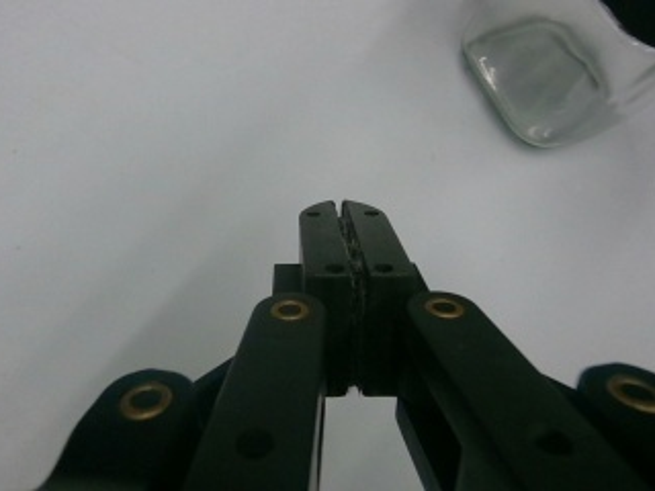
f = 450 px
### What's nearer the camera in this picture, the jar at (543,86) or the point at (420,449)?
the point at (420,449)

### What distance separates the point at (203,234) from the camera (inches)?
7 inches

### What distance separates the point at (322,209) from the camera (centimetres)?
12 centimetres

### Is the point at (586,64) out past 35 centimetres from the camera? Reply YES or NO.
NO

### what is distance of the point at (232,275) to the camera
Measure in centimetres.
17 centimetres

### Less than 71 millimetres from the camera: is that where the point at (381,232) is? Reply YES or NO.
NO

